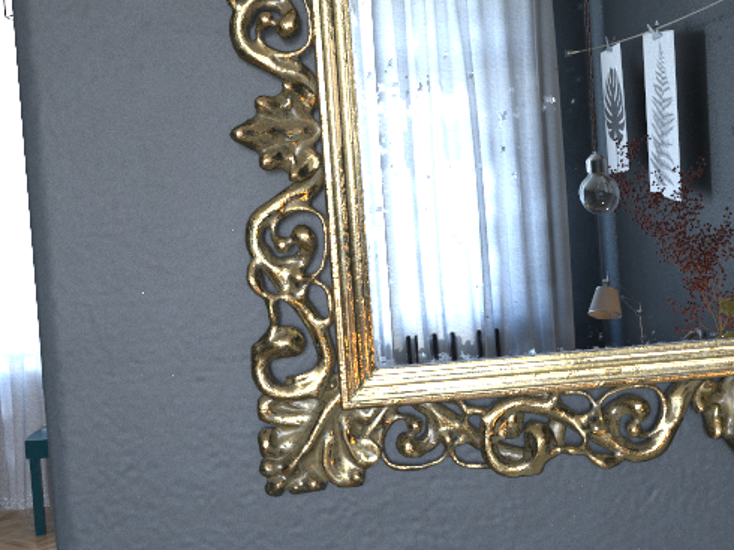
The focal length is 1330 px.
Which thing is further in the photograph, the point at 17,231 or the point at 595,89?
the point at 17,231

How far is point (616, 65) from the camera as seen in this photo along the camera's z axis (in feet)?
4.68

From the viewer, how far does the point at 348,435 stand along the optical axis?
1431mm

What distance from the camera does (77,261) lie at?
4.71 feet

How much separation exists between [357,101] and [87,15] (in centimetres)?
30

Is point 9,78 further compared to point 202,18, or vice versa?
point 9,78

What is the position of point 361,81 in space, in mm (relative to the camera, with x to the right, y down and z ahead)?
(-5, -207, 1415)

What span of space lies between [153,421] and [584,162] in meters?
0.54

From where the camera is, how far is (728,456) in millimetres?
1483

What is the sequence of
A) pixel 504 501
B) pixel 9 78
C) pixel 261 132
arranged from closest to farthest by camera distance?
pixel 261 132 < pixel 504 501 < pixel 9 78

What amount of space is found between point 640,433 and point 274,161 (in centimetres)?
49

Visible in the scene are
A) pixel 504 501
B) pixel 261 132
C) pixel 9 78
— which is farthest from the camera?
pixel 9 78

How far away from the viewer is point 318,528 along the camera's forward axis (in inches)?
57.7

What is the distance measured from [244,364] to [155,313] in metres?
0.11

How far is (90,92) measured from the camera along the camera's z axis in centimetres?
142

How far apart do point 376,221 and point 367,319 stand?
0.35ft

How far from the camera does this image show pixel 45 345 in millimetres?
1437

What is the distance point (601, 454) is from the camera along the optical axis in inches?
56.5

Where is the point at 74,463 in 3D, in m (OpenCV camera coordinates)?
(-0.31, 0.20, 1.45)

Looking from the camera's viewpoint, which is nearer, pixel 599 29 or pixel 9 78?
pixel 599 29

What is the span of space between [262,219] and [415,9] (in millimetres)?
277

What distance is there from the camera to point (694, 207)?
4.73 ft

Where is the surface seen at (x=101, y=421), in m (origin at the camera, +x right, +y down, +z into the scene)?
(-0.28, 0.16, 1.45)
